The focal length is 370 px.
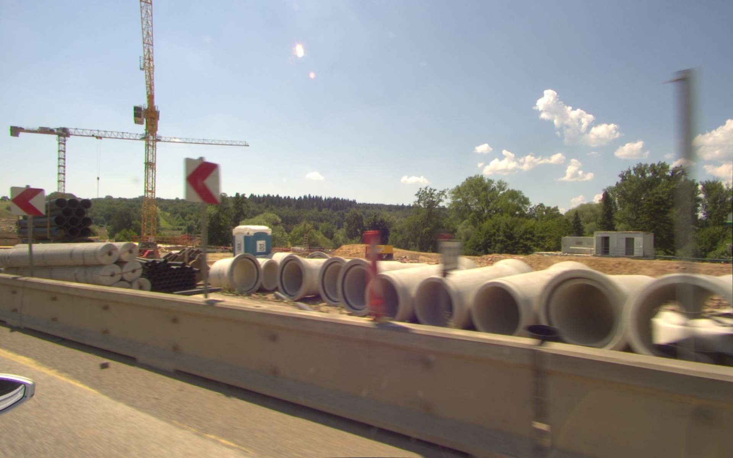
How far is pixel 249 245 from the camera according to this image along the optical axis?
14.4 meters

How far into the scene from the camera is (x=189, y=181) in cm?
439

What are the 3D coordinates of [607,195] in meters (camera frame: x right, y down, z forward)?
(51.16, -8.36, 79.77)

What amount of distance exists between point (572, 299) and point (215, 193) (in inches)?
232

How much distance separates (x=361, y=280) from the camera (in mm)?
9833

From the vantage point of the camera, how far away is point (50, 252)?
28.6 feet

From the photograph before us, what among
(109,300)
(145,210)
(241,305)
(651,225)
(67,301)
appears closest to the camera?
(109,300)

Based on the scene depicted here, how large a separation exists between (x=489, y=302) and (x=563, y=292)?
1415 millimetres

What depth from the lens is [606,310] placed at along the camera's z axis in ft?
24.3

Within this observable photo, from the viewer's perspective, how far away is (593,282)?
18.6 feet

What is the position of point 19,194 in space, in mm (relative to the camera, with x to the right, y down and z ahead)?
(-6389, -729, 6893)

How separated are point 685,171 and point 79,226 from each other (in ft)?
54.6

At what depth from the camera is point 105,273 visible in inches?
327

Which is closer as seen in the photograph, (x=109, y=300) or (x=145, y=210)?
(x=109, y=300)

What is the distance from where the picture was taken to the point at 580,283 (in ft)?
19.1

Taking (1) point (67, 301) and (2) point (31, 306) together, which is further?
(2) point (31, 306)

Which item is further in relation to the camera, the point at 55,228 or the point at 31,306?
the point at 55,228

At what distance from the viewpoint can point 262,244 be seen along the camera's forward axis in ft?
48.3

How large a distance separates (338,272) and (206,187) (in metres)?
6.70

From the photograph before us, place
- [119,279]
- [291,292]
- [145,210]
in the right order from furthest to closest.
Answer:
[145,210], [291,292], [119,279]

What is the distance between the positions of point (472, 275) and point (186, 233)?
6191 centimetres

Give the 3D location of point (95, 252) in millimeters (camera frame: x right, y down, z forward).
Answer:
(-5989, 345, 8256)

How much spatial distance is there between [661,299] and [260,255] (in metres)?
12.8
